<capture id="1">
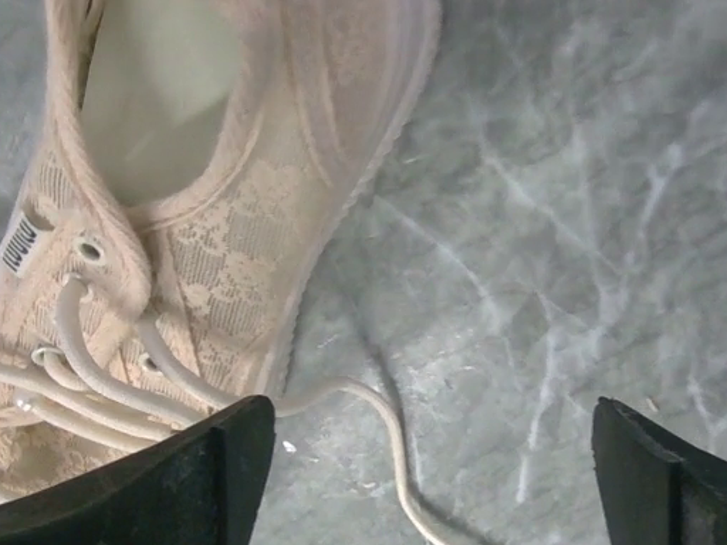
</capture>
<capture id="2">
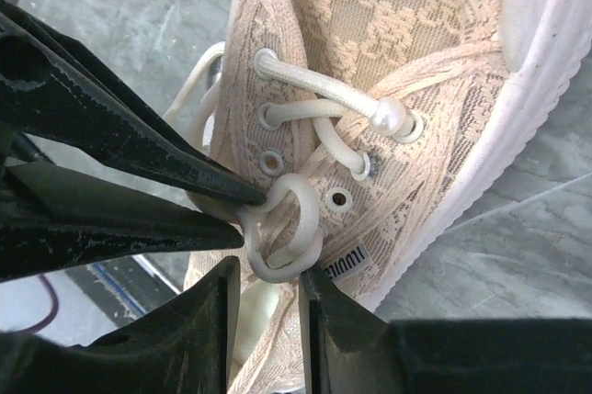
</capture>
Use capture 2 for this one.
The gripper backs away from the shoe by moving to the left.
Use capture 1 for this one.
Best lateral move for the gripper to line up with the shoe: left.
